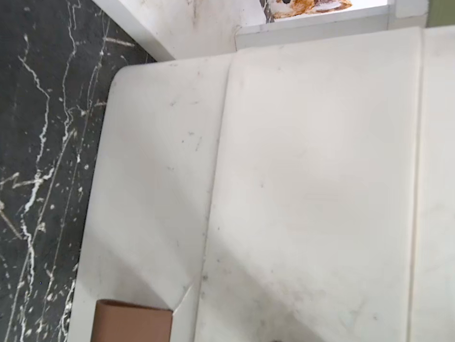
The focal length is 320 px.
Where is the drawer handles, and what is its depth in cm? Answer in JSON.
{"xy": [133, 328], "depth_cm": 14.1}
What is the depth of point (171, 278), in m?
0.149
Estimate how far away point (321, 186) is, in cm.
12.4
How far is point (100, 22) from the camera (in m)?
0.181
